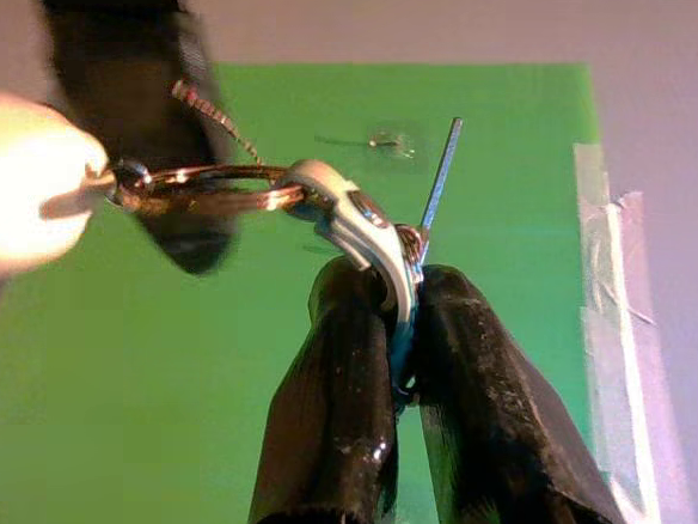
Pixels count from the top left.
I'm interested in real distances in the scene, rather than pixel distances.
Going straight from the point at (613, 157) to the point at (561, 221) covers ten centimetres.
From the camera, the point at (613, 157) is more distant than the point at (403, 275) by thirty-four centimetres.
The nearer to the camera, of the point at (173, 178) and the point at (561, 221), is the point at (173, 178).
